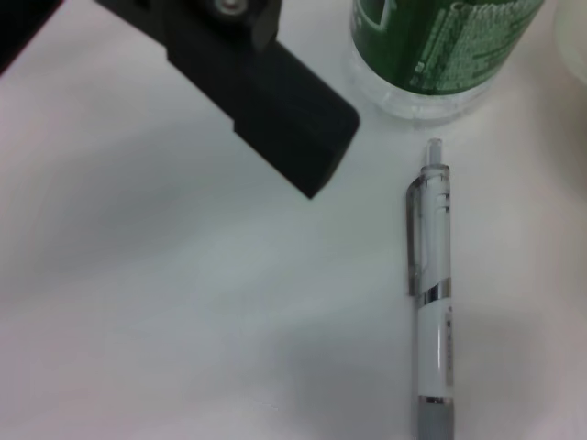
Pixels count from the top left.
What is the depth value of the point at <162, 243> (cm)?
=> 20.9 cm
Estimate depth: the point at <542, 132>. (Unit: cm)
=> 22.1 cm
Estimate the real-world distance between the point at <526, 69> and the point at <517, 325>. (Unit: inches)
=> 4.1 in
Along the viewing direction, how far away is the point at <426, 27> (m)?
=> 0.158 m
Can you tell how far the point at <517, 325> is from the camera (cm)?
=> 20.2 cm
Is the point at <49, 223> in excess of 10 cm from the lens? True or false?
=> true
